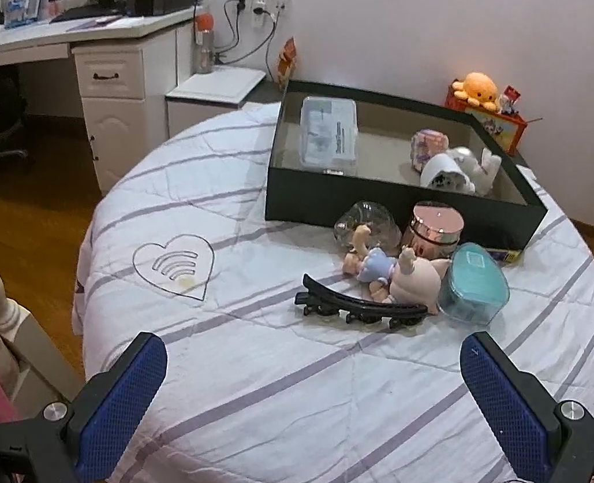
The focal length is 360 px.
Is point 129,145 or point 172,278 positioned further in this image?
point 129,145

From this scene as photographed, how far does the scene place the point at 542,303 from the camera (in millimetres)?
271

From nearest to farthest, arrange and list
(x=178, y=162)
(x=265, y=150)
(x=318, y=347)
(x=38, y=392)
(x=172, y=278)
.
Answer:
1. (x=318, y=347)
2. (x=172, y=278)
3. (x=178, y=162)
4. (x=265, y=150)
5. (x=38, y=392)

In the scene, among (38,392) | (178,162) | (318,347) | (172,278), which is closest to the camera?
(318,347)

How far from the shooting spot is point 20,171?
1434 mm

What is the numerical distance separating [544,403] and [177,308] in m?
0.221

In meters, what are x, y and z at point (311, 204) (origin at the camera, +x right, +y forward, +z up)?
(0.012, 0.300, 0.031)

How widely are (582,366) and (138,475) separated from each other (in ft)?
1.209

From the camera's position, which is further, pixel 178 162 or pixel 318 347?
pixel 178 162

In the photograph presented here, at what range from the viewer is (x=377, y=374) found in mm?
214

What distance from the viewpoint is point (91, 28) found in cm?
90.3

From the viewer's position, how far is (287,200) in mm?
299

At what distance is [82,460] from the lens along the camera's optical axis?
2.20 inches

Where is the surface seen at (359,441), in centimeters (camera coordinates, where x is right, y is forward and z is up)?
(3.5, 18.0, -11.6)

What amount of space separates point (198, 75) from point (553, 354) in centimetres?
150.3

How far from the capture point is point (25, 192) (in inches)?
52.39

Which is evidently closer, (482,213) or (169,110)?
(482,213)

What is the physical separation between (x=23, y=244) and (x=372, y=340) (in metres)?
1.453

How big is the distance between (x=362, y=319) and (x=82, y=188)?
157.4 cm

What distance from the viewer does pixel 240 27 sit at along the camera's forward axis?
131.9cm

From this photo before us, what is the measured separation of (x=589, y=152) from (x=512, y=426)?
2007 mm

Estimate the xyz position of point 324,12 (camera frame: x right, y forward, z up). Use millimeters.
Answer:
(106, 1237, 933)

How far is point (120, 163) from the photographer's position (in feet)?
4.110
